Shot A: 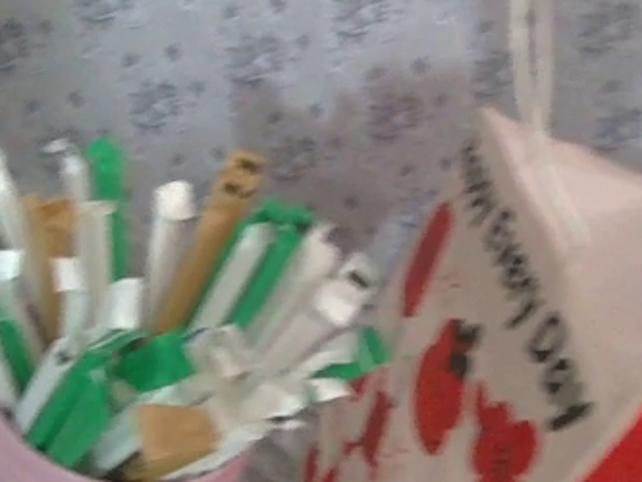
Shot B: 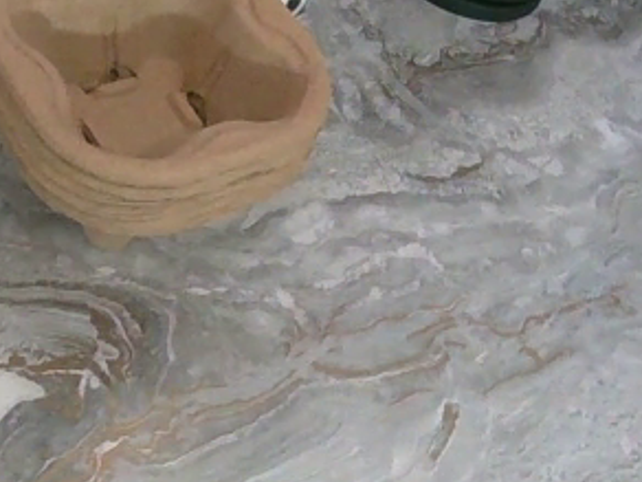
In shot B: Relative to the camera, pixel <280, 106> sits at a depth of 0.293 m.
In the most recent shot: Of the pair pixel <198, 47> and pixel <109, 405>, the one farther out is pixel <198, 47>.
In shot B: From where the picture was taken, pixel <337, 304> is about 0.323 m away.
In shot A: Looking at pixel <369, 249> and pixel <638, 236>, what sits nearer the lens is pixel <638, 236>.
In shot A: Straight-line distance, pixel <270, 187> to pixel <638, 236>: 0.374 m.
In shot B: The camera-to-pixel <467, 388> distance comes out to 0.319 m.
